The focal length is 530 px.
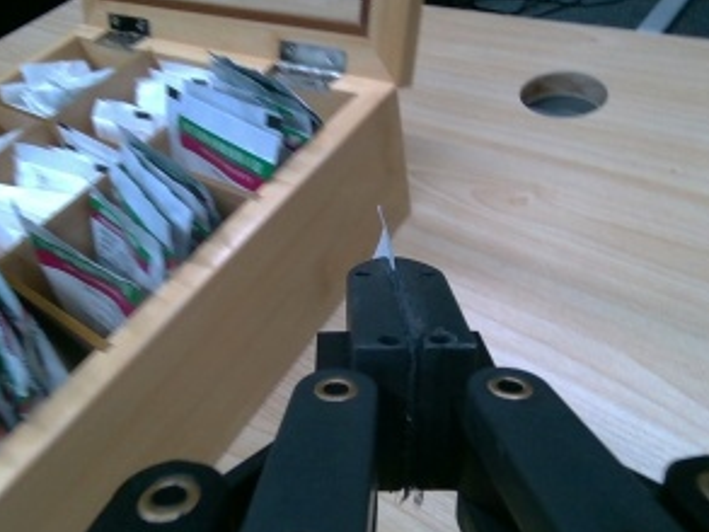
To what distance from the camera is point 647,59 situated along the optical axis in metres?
0.330

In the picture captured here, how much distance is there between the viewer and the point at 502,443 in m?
0.062

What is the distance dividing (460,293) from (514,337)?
1.23 inches

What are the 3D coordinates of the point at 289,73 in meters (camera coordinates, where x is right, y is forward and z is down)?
(-0.031, 0.243, -0.089)

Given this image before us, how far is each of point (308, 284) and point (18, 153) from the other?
0.152 m

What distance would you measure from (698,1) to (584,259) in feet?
5.672

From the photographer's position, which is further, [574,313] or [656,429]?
[574,313]

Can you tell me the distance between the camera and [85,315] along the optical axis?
18.3cm

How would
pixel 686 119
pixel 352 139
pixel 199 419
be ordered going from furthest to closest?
pixel 686 119, pixel 352 139, pixel 199 419

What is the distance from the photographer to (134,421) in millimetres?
159

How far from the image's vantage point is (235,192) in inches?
7.46

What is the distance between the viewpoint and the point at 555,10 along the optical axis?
1.633 m

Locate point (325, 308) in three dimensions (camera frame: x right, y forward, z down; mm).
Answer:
(-13, 233, 19)

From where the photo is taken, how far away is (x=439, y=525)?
0.178 meters

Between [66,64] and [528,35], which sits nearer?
[66,64]

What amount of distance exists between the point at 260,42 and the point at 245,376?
0.522 feet

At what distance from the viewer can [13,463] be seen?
0.436ft
